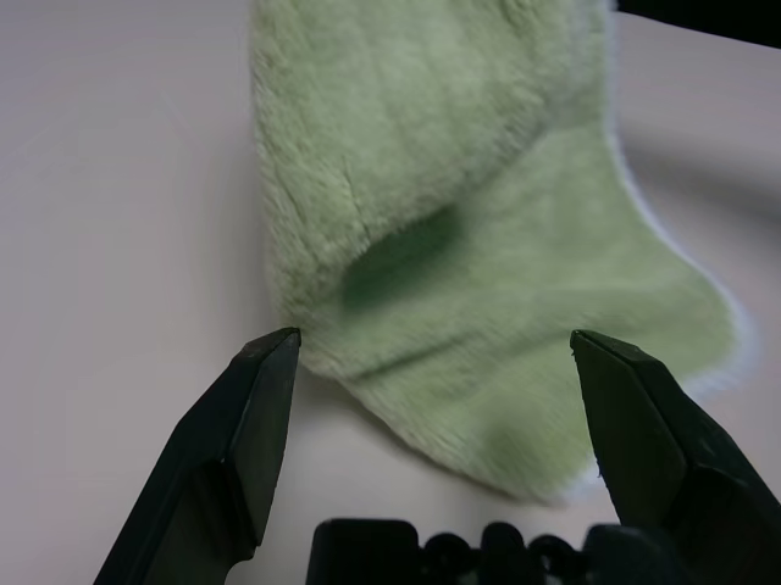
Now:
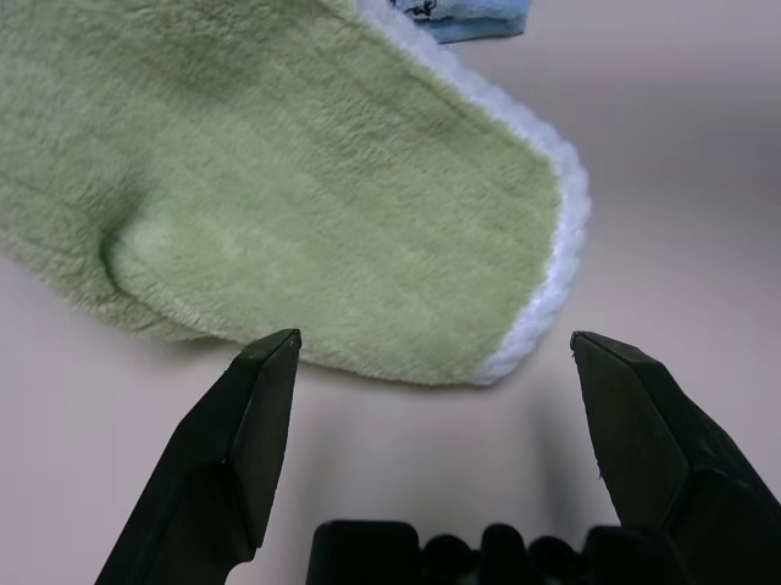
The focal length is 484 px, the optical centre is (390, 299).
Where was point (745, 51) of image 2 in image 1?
[730, 151]
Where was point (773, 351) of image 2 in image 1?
[757, 309]
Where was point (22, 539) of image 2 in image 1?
[172, 313]
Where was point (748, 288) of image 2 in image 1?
[739, 275]
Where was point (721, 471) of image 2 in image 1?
on the gripper
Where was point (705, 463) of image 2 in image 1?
on the gripper
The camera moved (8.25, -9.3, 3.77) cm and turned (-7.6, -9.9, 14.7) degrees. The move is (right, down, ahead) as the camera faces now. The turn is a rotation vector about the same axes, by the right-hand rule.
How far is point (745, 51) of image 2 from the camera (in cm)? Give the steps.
Same point in image 1: (730, 151)
Lens distortion: small
With the camera's turn undone = (730, 151) rotated by (7.6, 9.9, -14.7) degrees = (832, -67)
Parallax in y = -67 - 51 = -118 px
Pixels from centre = -67 - 299 = -366 px
Depth = (focal length * move down - pixels from centre * move ahead) / parallax = (484 * (-9.3) - (-366) * 3.77) / (-118) = (-4501.2 - (-1379.82)) / (-118) = -3121.38 / (-118) = 26.5 cm
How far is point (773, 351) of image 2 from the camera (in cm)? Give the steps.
Same point in image 1: (757, 309)
Lens distortion: small
With the camera's turn undone = (757, 309) rotated by (7.6, 9.9, -14.7) degrees = (899, 117)
Parallax in y = 117 - 351 = -234 px
Pixels from centre = 117 - 299 = -182 px
Depth = (focal length * move down - pixels from centre * move ahead) / parallax = (484 * (-9.3) - (-182) * 3.77) / (-234) = (-4501.2 - (-686.14)) / (-234) = -3815.06 / (-234) = 16.3 cm
